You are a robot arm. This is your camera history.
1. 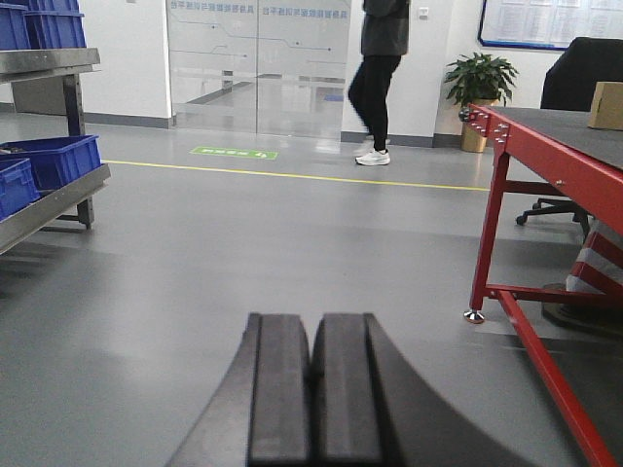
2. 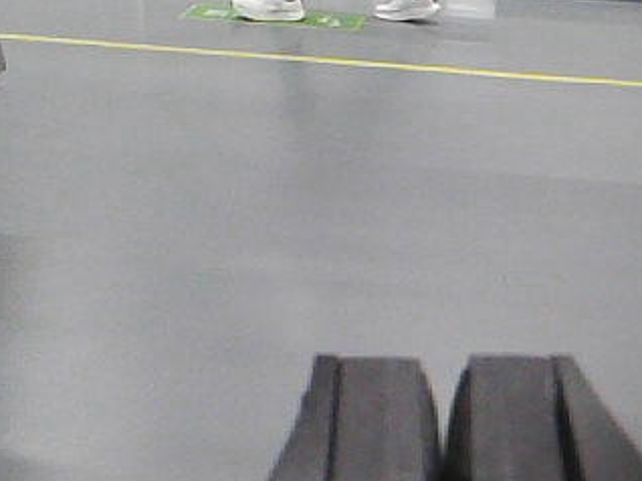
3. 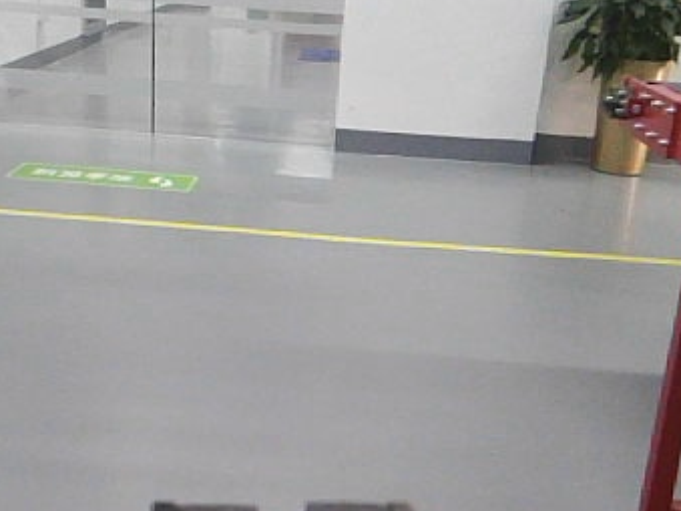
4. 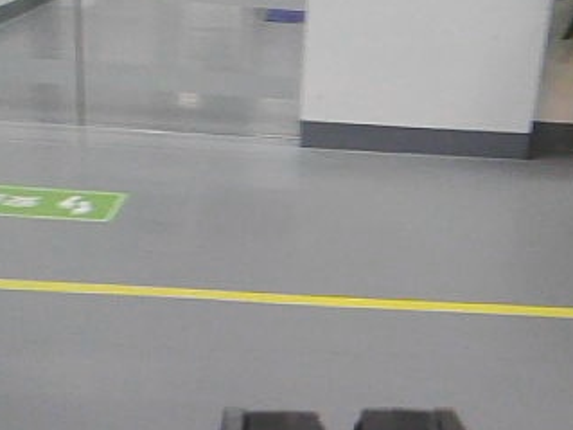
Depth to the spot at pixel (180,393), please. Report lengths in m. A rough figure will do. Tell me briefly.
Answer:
The camera is 1.8 m from the spot at pixel (180,393).
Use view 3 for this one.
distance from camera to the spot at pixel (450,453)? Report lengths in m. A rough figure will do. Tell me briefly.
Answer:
Close to 2.0 m.
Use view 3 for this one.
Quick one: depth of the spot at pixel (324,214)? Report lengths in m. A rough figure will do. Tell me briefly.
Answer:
Estimated at 3.7 m.
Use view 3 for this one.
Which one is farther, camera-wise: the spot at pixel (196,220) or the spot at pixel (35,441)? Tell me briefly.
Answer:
The spot at pixel (196,220) is the more distant one.
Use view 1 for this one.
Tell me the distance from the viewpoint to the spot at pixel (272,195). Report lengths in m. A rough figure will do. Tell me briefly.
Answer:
3.2 m or so.
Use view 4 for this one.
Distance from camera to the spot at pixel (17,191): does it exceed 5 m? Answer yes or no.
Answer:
no
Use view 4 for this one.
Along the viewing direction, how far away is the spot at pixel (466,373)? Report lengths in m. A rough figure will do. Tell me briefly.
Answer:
Roughly 1.9 m.
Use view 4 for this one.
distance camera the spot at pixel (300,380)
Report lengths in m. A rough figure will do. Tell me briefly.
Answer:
Depth: 1.9 m.
